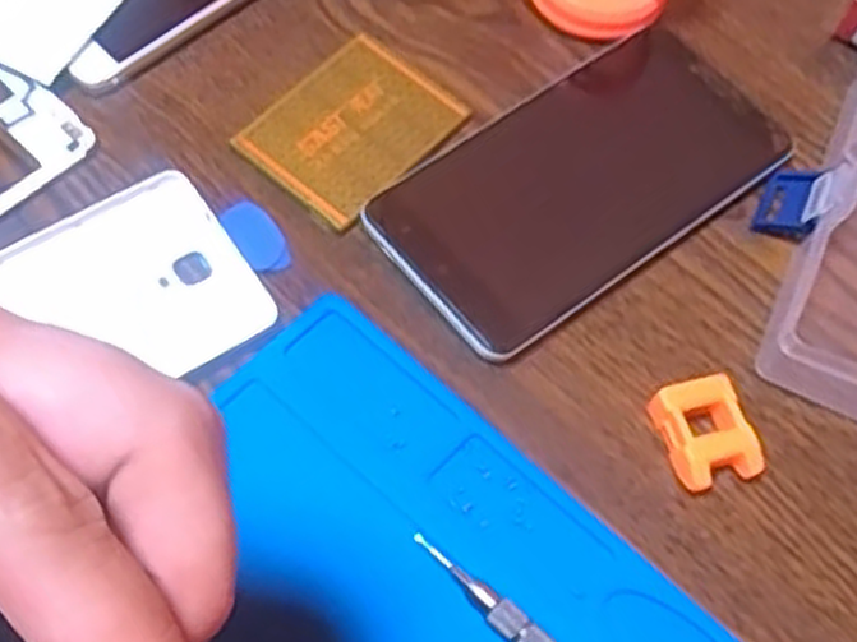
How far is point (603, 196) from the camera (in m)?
0.355
